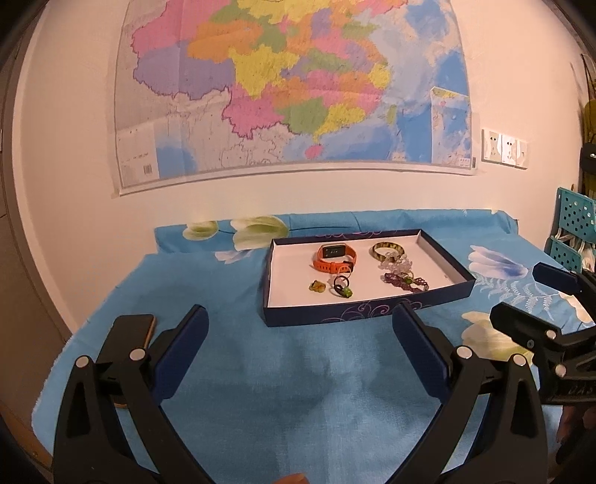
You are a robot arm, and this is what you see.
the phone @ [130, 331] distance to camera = 22.5 cm
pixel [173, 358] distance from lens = 6.8 cm
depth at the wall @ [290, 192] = 47.5 cm
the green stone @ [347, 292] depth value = 29.9 cm
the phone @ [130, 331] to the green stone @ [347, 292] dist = 30.2 cm
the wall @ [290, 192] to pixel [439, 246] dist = 31.4 cm
